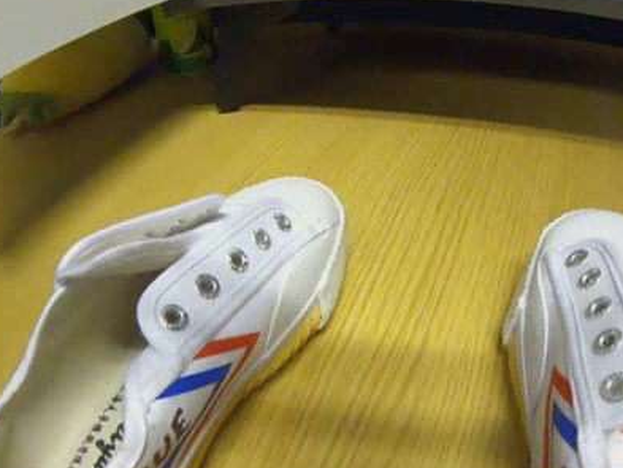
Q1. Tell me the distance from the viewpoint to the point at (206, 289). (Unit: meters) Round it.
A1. 0.16

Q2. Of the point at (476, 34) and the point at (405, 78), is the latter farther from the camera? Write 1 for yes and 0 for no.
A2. 0

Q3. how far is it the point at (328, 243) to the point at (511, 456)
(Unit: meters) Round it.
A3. 0.12

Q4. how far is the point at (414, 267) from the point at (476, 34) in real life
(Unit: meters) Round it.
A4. 0.46

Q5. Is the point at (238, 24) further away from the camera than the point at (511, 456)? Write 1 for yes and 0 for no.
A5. 1

